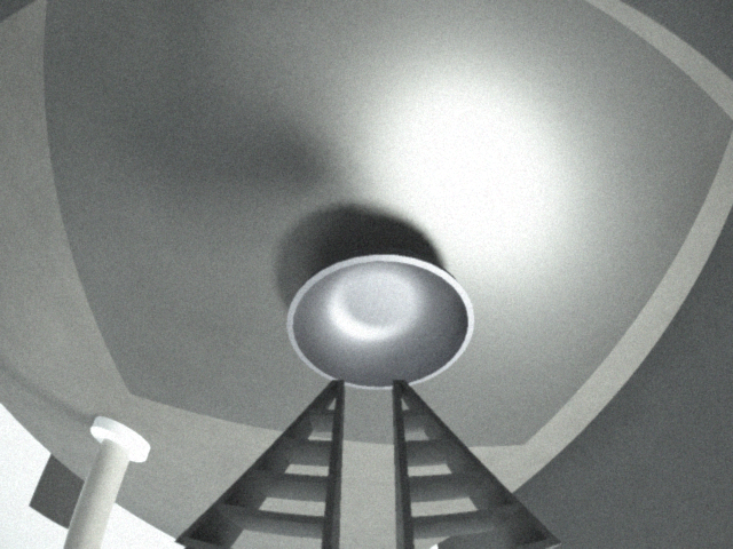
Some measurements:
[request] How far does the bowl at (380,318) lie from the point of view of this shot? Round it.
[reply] 8 in
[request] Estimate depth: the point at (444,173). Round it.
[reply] 6 in
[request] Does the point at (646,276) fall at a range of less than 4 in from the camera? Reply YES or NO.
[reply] NO
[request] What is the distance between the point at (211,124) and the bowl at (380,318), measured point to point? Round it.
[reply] 6 in
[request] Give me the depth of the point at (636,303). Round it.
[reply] 8 in
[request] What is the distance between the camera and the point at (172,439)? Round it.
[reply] 13 in
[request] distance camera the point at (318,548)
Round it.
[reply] 30 in
